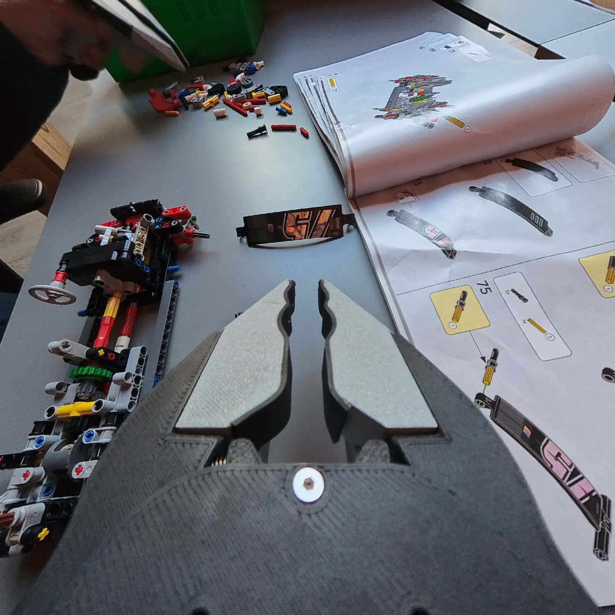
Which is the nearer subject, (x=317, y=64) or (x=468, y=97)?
(x=468, y=97)

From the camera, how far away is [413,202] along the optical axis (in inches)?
8.34

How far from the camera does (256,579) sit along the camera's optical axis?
0.128ft

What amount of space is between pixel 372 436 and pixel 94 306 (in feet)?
0.734

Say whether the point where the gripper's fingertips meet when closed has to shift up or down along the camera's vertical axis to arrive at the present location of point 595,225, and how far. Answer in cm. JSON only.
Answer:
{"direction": "up", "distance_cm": 4.1}

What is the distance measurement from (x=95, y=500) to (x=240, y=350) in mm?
47

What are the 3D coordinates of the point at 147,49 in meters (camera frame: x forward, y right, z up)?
(0.329, -0.203, 0.329)

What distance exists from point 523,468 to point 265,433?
134 millimetres

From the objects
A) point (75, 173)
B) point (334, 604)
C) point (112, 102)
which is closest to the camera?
point (334, 604)

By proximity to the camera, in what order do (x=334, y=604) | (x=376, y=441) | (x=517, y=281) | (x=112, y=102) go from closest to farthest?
(x=334, y=604) → (x=376, y=441) → (x=517, y=281) → (x=112, y=102)

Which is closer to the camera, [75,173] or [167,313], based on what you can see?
[167,313]

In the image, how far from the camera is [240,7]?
370 millimetres

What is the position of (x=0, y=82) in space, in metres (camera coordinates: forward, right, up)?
(0.309, -0.368, 0.269)

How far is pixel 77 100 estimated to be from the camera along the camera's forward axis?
2.135m

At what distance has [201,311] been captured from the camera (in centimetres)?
20.4

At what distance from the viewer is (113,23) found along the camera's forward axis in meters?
0.300

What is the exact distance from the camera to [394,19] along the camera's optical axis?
0.386 meters

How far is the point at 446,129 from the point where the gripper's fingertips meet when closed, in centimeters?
16.5

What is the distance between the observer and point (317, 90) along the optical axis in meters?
0.311

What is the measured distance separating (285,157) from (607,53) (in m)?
0.343

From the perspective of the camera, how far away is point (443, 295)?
17.0 cm

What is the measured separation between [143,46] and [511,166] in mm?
444

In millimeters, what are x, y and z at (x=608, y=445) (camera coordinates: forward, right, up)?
(122, 143, -65)

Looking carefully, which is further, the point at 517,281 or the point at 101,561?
the point at 517,281

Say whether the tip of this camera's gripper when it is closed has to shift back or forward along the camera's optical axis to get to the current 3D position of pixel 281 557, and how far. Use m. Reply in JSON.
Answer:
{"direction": "back", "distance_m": 0.112}

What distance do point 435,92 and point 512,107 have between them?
7.5 cm

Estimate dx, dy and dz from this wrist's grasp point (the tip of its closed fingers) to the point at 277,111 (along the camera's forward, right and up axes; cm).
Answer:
(17.3, -3.7, 23.3)
